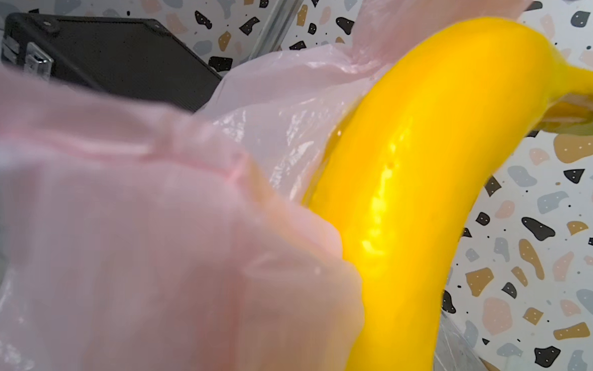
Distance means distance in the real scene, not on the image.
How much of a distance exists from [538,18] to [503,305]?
0.428 metres

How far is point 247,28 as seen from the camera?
76.1 cm

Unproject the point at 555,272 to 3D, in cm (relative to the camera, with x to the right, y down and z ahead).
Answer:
(41.0, 12.7, 47.0)

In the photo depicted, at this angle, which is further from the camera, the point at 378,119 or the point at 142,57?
the point at 142,57

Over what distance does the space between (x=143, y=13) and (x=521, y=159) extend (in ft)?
2.169

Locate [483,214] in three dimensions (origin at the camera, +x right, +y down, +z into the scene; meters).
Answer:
(0.324, 0.045, 0.537)

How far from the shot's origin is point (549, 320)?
47.5 cm

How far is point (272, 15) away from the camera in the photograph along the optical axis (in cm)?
76.5

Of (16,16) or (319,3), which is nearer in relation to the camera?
(16,16)

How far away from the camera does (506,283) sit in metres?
0.517

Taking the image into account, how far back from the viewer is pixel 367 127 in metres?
0.073

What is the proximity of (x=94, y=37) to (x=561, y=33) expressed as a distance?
0.619 m

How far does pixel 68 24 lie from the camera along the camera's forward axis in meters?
0.438

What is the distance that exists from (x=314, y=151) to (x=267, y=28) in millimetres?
765

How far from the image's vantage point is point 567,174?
456 millimetres

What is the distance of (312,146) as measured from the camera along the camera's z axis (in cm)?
8.1

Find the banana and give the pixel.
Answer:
[398,226]

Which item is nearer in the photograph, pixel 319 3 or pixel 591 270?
pixel 591 270
